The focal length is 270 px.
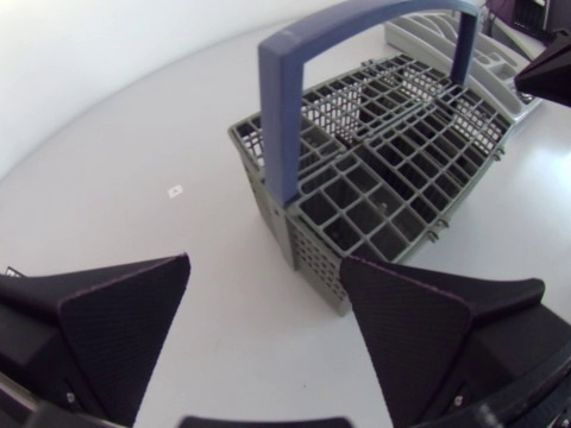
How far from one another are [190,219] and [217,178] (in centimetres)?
6.1

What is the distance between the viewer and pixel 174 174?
0.329m

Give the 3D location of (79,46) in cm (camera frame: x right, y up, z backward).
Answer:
(-42.2, 34.0, -35.2)

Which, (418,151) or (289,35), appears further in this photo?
(418,151)

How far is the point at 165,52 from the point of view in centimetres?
49.0

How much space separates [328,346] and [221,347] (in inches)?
3.74

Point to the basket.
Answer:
(377,178)

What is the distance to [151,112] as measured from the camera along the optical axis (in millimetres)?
411

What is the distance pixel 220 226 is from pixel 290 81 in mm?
211

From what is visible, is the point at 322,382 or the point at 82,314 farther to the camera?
the point at 322,382

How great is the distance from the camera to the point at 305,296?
24.0 cm

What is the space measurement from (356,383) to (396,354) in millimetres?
165

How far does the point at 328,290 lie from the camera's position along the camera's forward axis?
7.91 inches

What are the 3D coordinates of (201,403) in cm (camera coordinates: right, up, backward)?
(-7.1, -17.3, -19.1)

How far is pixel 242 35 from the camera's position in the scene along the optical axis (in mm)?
551

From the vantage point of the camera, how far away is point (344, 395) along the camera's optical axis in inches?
7.46

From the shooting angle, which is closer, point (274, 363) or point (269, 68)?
point (269, 68)

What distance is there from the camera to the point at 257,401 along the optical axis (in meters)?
0.192
